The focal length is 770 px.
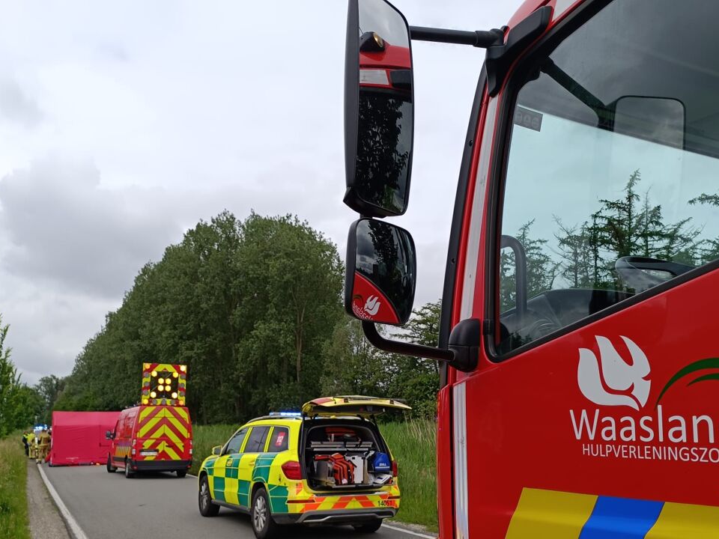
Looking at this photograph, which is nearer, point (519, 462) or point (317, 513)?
point (519, 462)

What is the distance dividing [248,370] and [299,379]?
4.15m

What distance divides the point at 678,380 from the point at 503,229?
2.81 feet

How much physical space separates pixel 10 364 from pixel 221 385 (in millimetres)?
33930

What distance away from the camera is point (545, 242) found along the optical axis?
230 centimetres

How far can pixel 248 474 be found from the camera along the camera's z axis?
37.5 feet

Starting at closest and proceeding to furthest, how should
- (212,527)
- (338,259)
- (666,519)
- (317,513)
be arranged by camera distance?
(666,519) → (317,513) → (212,527) → (338,259)

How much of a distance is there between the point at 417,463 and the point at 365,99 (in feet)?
44.2

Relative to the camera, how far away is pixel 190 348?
60365 mm

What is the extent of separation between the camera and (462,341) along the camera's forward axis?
2442 millimetres

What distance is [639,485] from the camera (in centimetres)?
180

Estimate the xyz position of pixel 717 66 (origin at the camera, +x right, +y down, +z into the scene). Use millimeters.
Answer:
(861, -490, 1851)

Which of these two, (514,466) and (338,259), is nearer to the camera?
(514,466)

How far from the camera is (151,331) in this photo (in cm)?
6449

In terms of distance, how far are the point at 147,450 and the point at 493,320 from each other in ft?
73.7

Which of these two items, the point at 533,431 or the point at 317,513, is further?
the point at 317,513

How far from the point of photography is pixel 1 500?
1188 centimetres

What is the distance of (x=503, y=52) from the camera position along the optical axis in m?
2.51

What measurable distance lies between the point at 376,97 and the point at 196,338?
60599mm

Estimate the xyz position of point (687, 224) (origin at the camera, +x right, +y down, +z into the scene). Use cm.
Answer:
(80, -11, 187)

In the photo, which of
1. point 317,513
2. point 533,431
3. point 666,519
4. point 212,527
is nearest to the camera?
point 666,519

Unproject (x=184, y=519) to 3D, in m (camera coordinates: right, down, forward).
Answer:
(-2.94, 4.21, 12.84)

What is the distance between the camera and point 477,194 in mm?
2581
